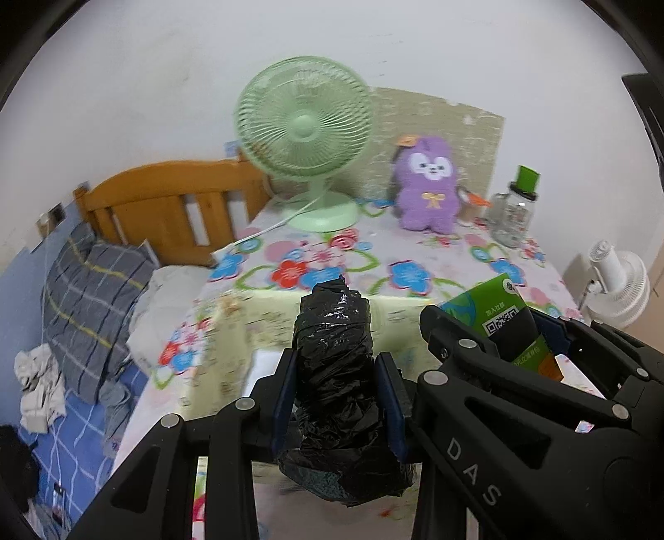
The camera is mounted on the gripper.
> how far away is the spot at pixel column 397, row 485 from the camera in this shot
approx. 7.7 cm
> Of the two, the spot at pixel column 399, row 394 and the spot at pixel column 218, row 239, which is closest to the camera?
the spot at pixel column 399, row 394
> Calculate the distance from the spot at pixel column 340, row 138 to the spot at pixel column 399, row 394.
approx. 38.0 cm
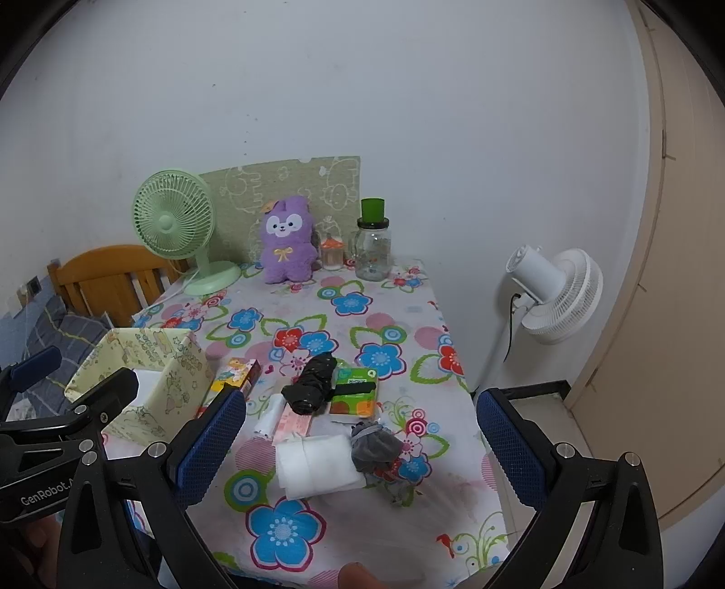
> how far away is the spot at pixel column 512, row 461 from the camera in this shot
approx. 7.4 cm
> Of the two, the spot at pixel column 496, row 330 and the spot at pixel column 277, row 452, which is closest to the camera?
the spot at pixel column 277, row 452
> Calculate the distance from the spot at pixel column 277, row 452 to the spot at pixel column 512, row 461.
approx. 27.4 cm
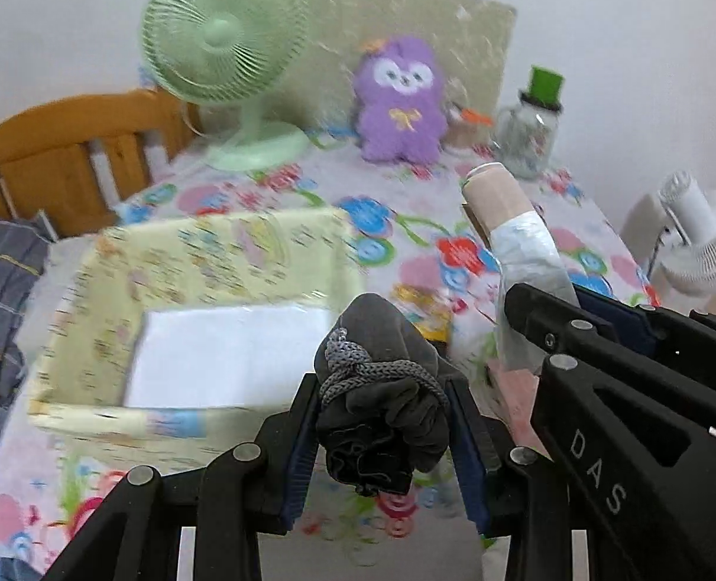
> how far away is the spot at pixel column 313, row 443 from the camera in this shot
approx. 9.4 cm
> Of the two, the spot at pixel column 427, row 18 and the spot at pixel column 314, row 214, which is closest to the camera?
the spot at pixel column 314, row 214
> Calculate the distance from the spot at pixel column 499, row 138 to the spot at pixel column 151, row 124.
approx. 65.5 cm
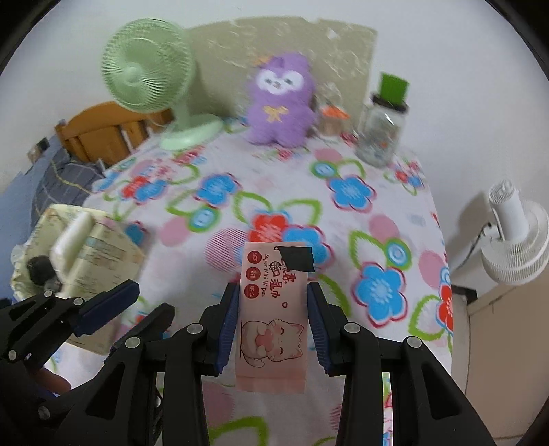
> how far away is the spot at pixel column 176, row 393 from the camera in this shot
approx. 4.6 cm
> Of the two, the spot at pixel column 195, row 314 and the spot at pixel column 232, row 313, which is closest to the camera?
the spot at pixel column 232, row 313
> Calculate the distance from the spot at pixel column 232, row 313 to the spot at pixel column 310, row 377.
approx. 14.5 cm
